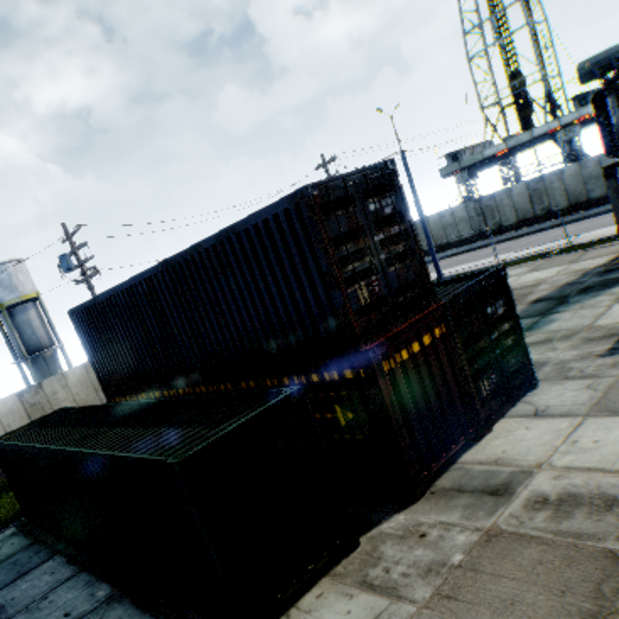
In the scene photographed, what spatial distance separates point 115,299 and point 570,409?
11940 millimetres

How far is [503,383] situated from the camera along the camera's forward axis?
12716mm

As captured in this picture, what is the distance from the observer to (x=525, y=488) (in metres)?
9.38

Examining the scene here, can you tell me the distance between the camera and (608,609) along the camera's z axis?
6345mm

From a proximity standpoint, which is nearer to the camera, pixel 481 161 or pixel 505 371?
pixel 505 371

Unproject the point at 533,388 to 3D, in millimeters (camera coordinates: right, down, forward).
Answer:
(5144, 1981, 13484)

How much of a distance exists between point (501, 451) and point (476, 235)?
1593 inches

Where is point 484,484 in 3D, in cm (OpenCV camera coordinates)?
(306, 319, 986)

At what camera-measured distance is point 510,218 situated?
47.1 metres

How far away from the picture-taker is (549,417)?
1180 centimetres

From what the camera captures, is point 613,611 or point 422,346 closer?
point 613,611

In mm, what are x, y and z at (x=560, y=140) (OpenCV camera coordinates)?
(20536, -13606, 51853)

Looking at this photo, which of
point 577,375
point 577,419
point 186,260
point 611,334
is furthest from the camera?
point 611,334

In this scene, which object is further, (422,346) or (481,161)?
(481,161)

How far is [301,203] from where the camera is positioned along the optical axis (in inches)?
384

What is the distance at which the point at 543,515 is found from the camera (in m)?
8.48

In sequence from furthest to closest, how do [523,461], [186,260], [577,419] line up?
[186,260] → [577,419] → [523,461]

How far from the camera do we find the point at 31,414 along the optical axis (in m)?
24.2

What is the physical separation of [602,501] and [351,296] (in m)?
4.99

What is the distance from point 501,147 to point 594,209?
15.2m

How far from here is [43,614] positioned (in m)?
9.78

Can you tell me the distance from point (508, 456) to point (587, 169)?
3758 centimetres

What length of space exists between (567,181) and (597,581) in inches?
1634
